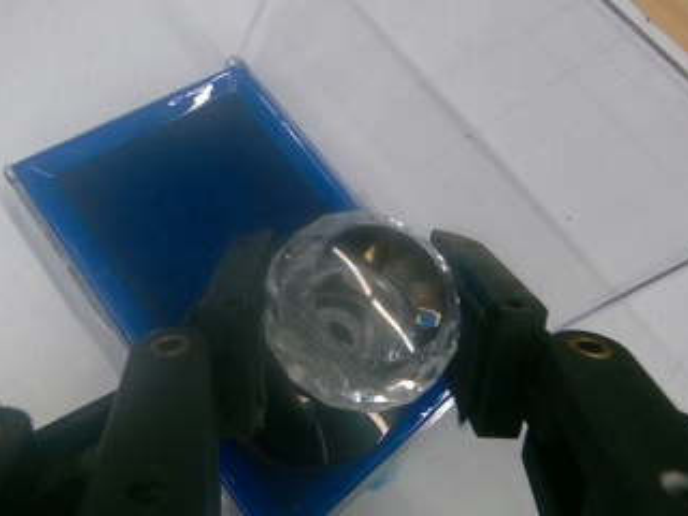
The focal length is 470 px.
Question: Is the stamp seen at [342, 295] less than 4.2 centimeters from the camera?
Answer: No

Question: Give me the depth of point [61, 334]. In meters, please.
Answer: I'd say 0.133 meters.

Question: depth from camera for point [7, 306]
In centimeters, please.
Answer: About 13.2 centimeters from the camera.

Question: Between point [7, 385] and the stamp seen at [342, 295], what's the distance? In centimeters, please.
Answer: I'd say 10.6 centimeters.

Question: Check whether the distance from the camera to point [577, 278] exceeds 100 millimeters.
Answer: Yes

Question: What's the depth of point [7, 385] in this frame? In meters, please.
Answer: Approximately 0.124 meters.

